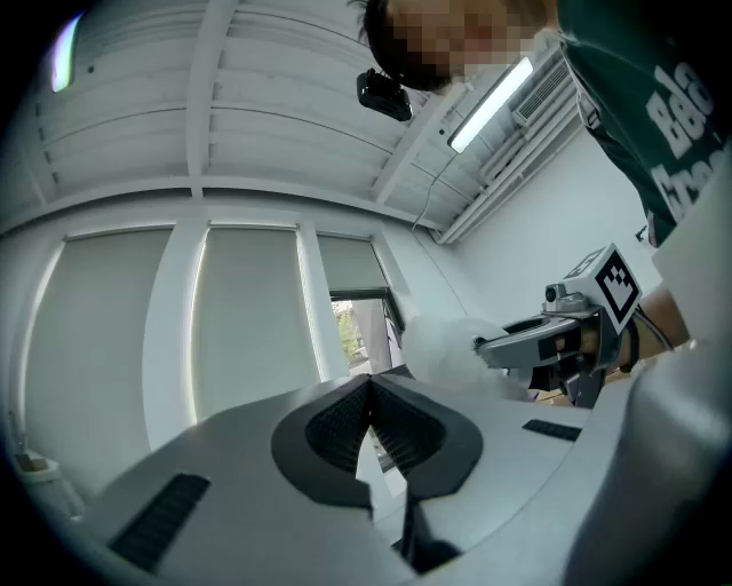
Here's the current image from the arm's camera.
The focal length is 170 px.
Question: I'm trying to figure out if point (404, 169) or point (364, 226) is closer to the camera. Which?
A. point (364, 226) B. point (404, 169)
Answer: B

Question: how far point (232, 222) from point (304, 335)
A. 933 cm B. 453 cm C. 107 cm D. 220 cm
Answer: C

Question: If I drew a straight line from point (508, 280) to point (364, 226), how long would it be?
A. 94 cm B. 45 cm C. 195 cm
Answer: C

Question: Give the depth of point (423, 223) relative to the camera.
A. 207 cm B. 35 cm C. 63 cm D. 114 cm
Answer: A

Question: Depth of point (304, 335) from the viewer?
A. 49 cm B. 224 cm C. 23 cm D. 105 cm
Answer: D

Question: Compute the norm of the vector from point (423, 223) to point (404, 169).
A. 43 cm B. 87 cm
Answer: B

